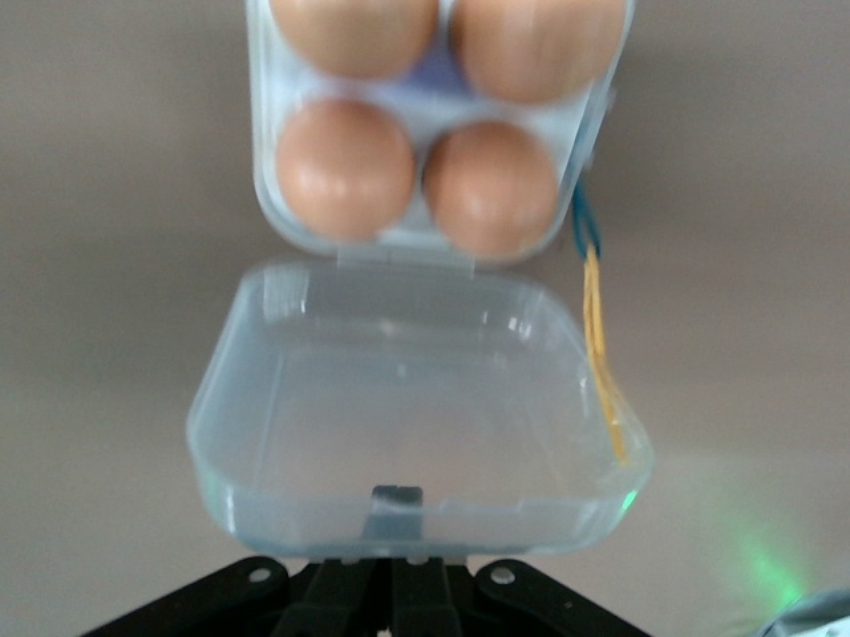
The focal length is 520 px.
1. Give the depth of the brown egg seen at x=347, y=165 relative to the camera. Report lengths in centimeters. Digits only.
14.5
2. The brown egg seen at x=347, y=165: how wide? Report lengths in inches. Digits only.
1.6
